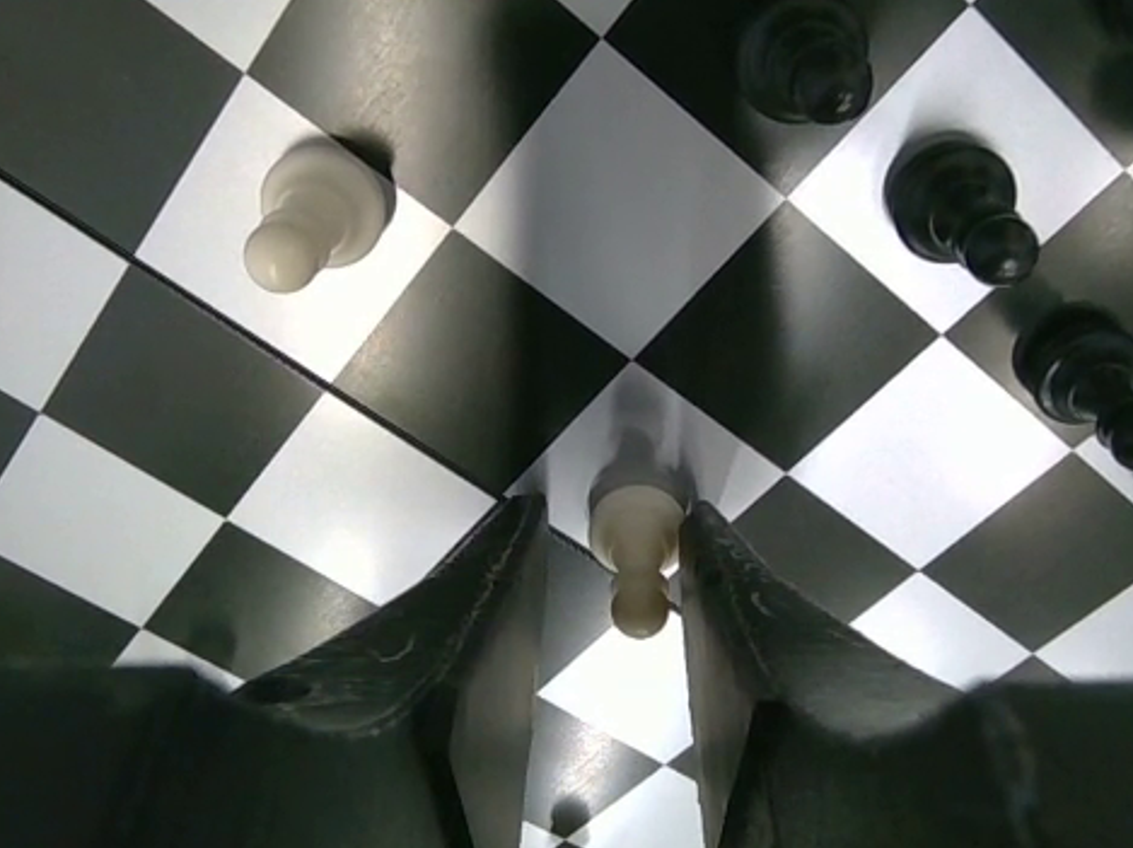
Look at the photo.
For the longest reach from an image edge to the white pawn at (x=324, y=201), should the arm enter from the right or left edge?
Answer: Right
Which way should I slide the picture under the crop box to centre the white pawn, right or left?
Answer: Right
